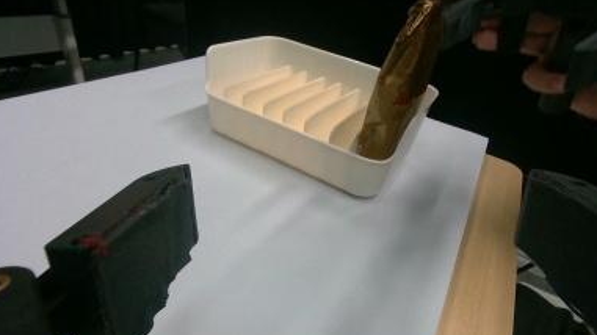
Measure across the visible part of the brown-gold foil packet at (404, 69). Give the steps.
Actual size ≈ 4.2 cm
Edge pixels: (384, 62), (430, 79)
Size in pixels = √((430 - 384)² + (79 - 62)²) = 49 px
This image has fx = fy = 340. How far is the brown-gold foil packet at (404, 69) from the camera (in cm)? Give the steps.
Distance from the camera = focal length · actual size / size in pixels = 340 · 4.2 / 49 = 29.1 cm
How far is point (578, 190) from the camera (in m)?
0.075
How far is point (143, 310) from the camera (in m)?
0.063
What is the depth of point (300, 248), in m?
0.271
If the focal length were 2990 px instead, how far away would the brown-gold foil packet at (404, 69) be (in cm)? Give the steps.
Distance from the camera = focal length · actual size / size in pixels = 2990 · 4.2 / 49 = 256.3 cm
